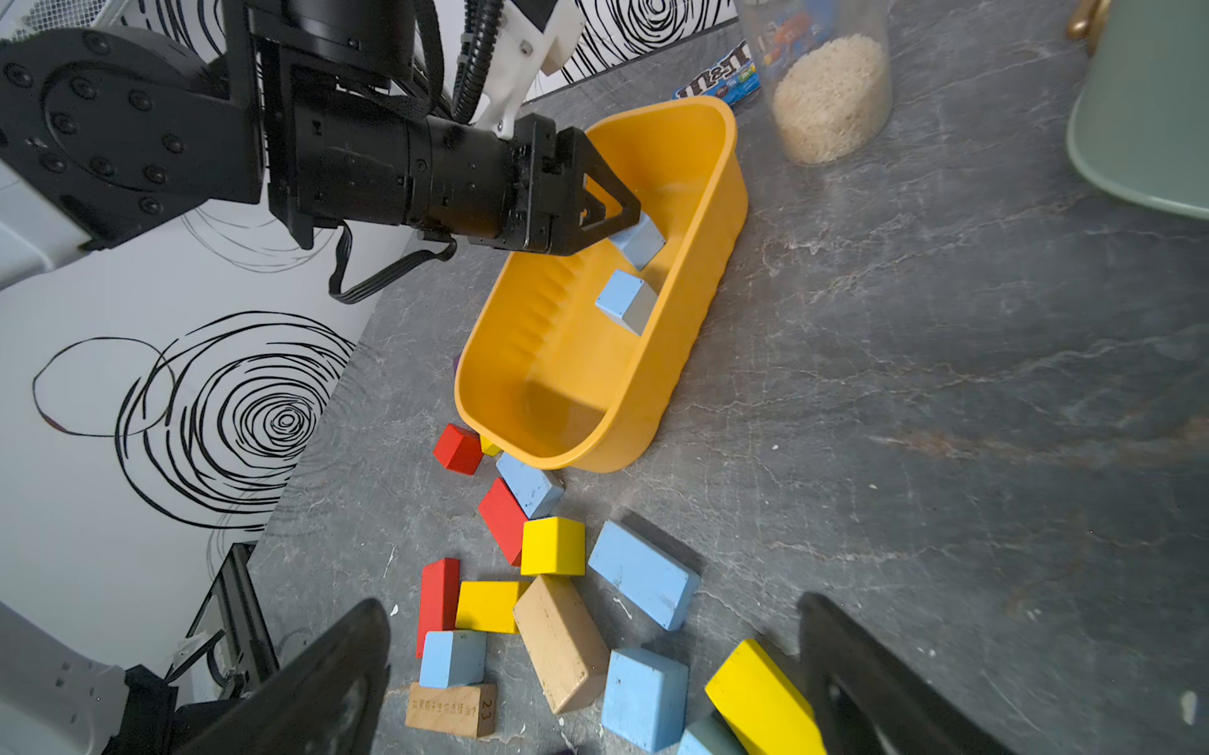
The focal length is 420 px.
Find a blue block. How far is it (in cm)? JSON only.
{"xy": [644, 572], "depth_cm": 23.2}
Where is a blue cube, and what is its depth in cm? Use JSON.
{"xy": [455, 651], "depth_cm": 27.6}
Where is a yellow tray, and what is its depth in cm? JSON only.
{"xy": [564, 386], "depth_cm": 33.9}
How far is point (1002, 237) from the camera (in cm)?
20.3
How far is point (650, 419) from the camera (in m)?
0.26
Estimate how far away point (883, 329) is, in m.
0.22
